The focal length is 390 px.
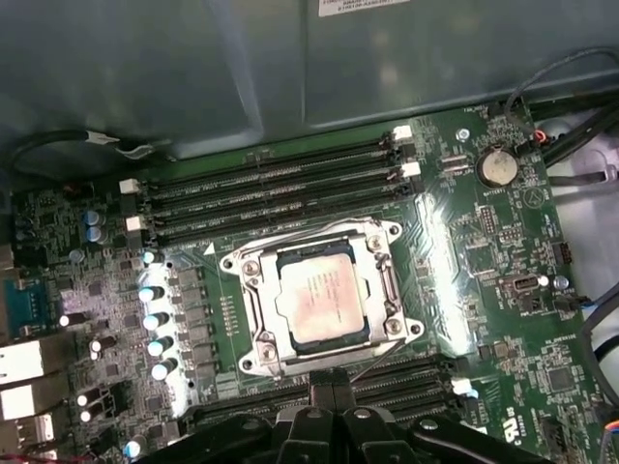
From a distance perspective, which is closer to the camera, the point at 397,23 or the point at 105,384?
the point at 397,23

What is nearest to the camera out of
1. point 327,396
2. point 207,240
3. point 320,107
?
point 327,396

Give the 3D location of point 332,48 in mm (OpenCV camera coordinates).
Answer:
(9, -69, 141)

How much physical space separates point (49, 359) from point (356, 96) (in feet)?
0.648

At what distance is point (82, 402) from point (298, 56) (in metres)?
0.196

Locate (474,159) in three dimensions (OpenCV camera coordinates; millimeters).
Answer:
(97, -45, 222)

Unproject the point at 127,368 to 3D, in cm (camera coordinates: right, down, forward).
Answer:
(-9.8, 7.2, 20.8)

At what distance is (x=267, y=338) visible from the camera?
0.208 metres

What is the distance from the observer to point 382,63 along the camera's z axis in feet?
0.521

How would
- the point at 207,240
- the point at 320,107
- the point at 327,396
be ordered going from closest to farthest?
the point at 327,396
the point at 320,107
the point at 207,240

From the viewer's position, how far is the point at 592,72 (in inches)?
8.47

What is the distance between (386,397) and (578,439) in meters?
0.111

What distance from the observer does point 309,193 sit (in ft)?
0.706

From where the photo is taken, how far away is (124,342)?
209 millimetres

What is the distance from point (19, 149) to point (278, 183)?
0.117 meters

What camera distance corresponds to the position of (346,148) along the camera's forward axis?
8.54 inches

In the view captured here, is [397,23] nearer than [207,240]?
Yes

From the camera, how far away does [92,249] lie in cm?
21.3

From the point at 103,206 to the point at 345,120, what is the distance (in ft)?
0.475

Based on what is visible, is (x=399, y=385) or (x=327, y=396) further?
(x=399, y=385)

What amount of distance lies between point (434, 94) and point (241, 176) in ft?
0.374

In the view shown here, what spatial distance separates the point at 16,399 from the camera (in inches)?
7.01

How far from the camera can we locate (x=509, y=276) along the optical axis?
0.216 m
